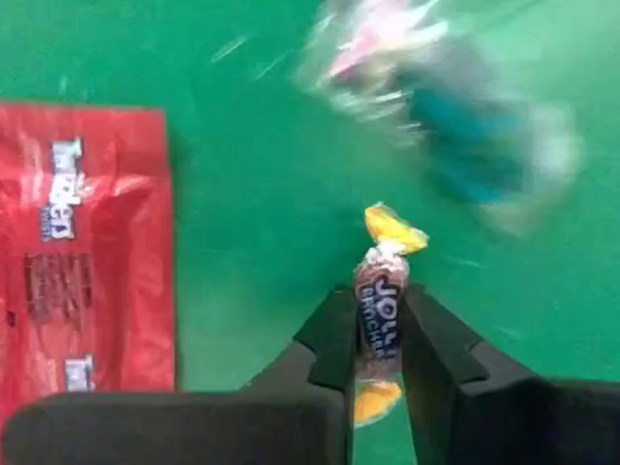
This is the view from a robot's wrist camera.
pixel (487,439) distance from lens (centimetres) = 5.0
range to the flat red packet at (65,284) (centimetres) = 11.6
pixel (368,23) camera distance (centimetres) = 10.7
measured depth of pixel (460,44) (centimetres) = 11.0
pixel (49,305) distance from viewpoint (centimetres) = 11.7
